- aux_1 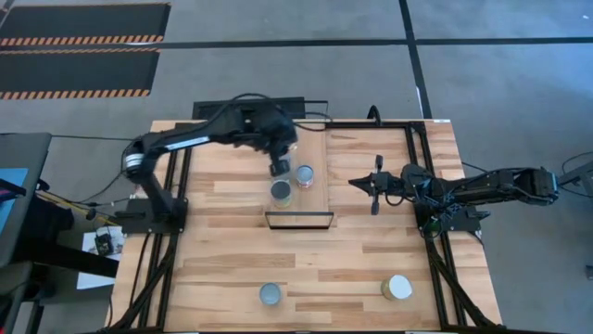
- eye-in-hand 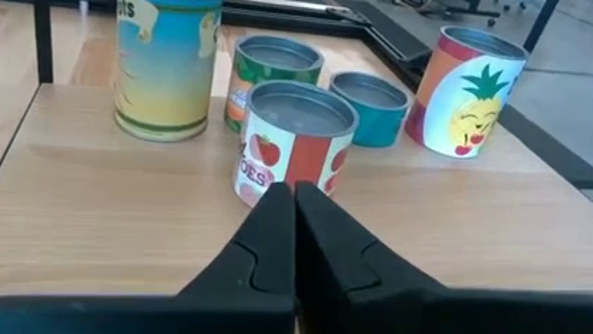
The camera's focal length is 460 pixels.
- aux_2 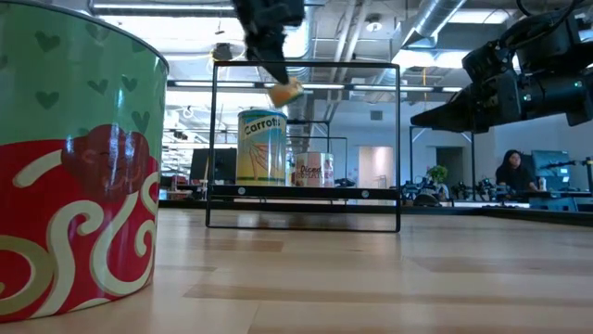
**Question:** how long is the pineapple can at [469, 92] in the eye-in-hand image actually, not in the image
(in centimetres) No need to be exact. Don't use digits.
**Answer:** ten centimetres

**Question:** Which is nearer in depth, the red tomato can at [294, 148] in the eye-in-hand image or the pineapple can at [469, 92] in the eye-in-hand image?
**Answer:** the red tomato can

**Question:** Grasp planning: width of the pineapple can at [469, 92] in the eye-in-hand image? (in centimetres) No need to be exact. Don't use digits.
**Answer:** six centimetres

